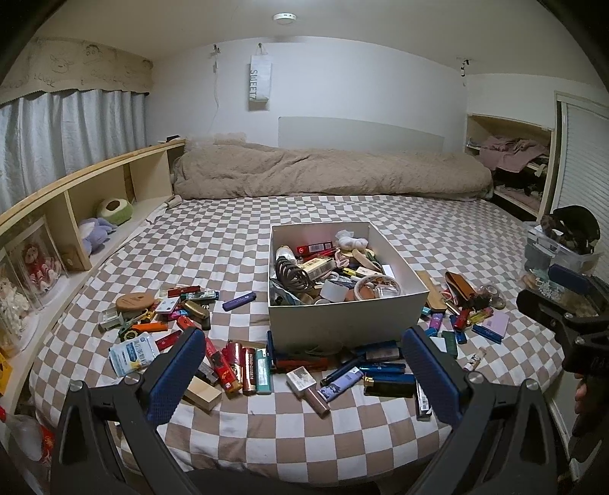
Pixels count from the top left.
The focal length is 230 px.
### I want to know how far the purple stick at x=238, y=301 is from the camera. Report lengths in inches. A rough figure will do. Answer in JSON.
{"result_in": 19}

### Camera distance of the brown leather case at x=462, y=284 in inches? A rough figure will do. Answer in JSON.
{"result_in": 19}

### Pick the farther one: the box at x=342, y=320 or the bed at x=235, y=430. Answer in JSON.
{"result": "box"}

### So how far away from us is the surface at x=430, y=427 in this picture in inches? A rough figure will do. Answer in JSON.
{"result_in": 10}

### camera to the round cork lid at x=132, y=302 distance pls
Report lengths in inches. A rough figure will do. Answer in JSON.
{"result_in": 16}

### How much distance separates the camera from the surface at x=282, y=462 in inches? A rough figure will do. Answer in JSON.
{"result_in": 9}

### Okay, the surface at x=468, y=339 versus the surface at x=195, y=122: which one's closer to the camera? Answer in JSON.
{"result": "surface at x=468, y=339"}

